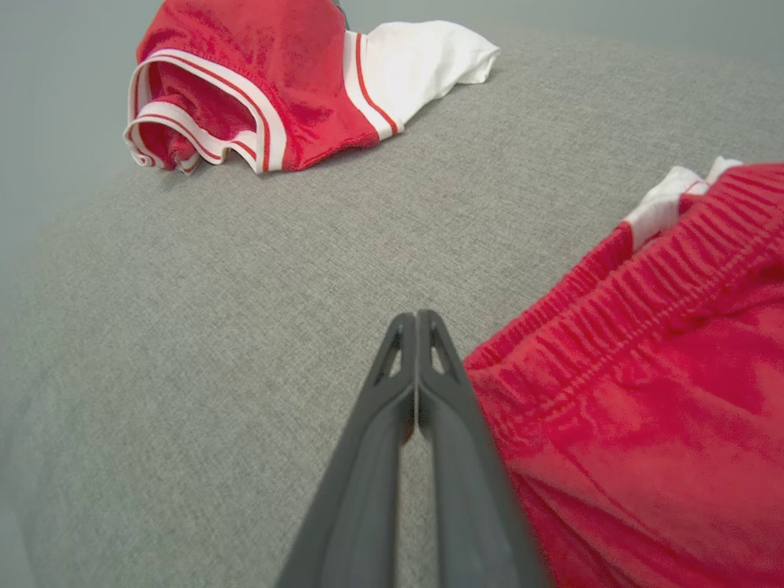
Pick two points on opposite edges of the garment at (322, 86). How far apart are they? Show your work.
Real size ≈ 21.8 cm
Endpoints: (130, 86), (452, 86)
Size in pixels = 452 - 130 = 322 px
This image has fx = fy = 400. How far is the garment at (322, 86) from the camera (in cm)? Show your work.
Depth = focal length * real size / size in pixels = 400 * 21.8 / 322 = 27.1 cm
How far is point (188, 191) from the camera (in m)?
0.28
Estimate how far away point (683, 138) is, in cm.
19.4
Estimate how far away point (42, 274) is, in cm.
27.7
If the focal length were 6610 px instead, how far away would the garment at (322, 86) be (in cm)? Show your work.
Depth = focal length * real size / size in pixels = 6610 * 21.8 / 322 = 447.5 cm
